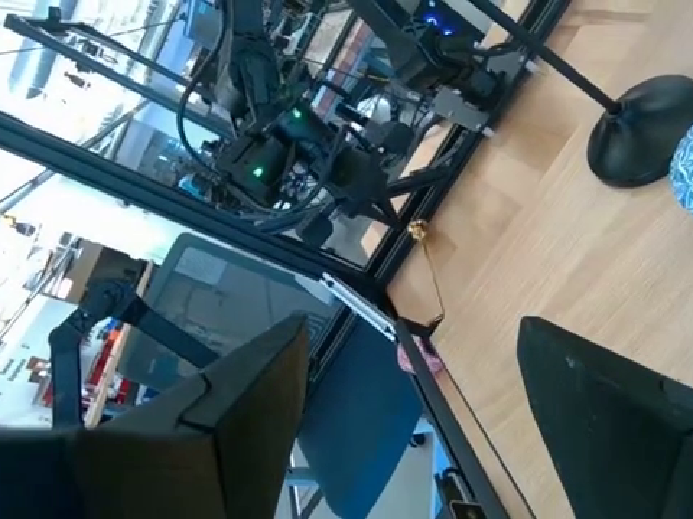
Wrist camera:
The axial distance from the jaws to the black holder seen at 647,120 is 0.165 metres.
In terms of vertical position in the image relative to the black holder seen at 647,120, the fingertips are further down.
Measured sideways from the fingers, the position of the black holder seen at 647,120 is 0.136 metres to the right.
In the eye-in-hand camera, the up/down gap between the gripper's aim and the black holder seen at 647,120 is 0.037 metres up.
